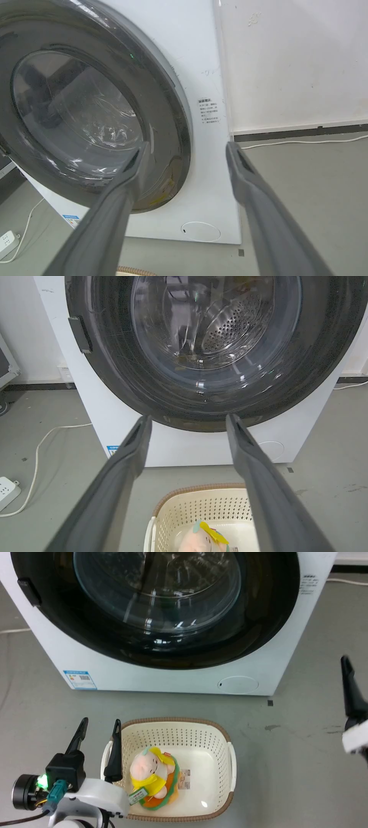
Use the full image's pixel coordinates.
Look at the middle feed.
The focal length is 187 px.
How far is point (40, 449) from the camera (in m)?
0.727
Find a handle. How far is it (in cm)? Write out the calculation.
Location: (80, 334)
Opposite edges: (74, 317), (88, 353)
Apparent span = sqrt((88 - 74)**2 + (353 - 317)**2) = 39 px
True span ~ 6.0 cm
Depth = focal length * true span / apparent span = 187 * 6.0 / 39 = 28.8 cm
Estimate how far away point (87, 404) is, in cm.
44.5
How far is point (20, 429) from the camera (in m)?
0.820
